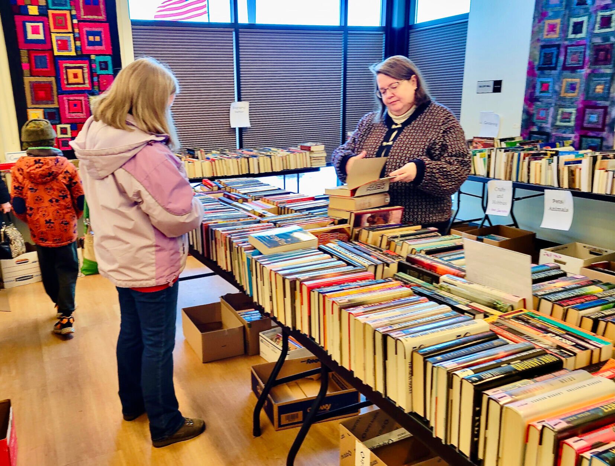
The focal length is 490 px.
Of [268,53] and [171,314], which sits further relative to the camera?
[268,53]

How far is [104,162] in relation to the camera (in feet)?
5.95

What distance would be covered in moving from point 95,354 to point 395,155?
2241 mm

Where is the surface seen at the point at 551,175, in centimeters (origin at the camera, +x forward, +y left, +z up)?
(404, -199, 47)

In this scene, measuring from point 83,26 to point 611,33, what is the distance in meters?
4.65

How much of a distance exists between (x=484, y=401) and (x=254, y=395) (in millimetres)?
1866

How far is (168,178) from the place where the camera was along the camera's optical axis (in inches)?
72.3

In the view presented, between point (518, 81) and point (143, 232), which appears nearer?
point (143, 232)

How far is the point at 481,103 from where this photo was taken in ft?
17.6

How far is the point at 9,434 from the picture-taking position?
196 cm

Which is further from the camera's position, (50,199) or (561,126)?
(561,126)

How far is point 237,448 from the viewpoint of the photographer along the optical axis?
7.52 feet

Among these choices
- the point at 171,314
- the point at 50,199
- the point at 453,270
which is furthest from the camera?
the point at 50,199

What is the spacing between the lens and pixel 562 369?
1176 millimetres

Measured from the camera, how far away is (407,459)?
1.89 metres

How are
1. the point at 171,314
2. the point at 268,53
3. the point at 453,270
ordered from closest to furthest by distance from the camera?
the point at 453,270, the point at 171,314, the point at 268,53

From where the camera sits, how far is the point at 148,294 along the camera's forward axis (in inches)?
79.7

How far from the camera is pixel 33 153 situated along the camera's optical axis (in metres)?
3.20

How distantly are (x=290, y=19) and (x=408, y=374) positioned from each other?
17.9ft

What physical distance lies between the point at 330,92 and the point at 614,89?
3206mm

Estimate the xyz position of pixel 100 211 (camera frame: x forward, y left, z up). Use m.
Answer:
(1.94, 0.81, 0.09)

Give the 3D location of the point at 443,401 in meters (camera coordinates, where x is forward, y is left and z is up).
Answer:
(1.12, -0.31, -0.38)

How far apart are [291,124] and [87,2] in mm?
2547
